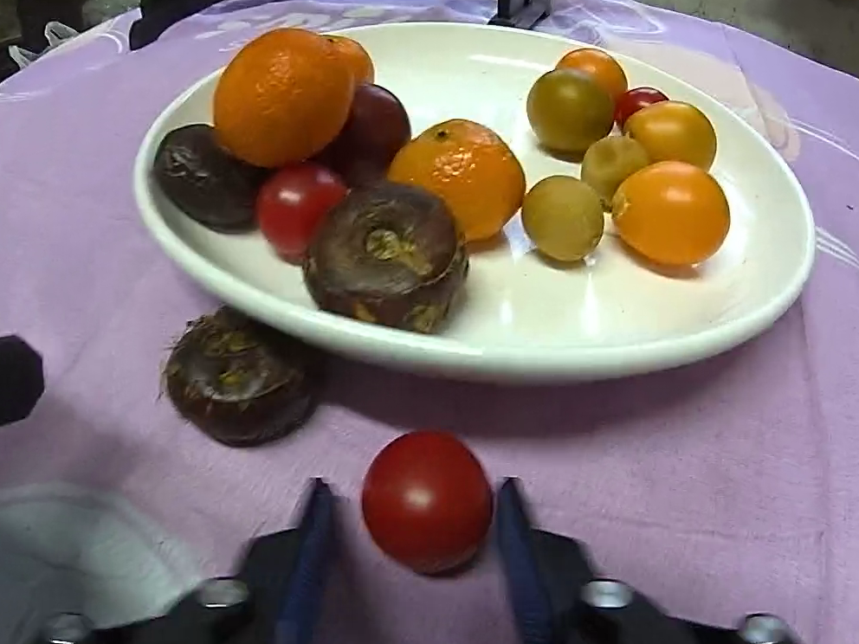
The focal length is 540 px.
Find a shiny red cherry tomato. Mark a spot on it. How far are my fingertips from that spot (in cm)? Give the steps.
Where the fingertips would meet: pixel (420, 505), depth ≈ 12.9 cm
Shiny red cherry tomato: pixel (294, 200), depth ≈ 15.0 cm
Ahead = object depth - fingertip depth = 15.0 - 12.9 = 2.1 cm
Right of the fingertips ≈ -3.7 cm
Down from the fingertips ≈ -8.3 cm
Total distance = √(ahead² + right² + down²) = √(2.1² + (-3.7)² + (-8.3)²) = 9.3 cm
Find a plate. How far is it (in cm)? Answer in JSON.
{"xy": [603, 318], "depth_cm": 15.1}
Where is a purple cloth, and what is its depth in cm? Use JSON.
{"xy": [757, 493], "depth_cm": 12.3}
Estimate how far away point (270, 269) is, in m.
0.16
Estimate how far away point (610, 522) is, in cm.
12.2
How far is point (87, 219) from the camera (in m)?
0.21
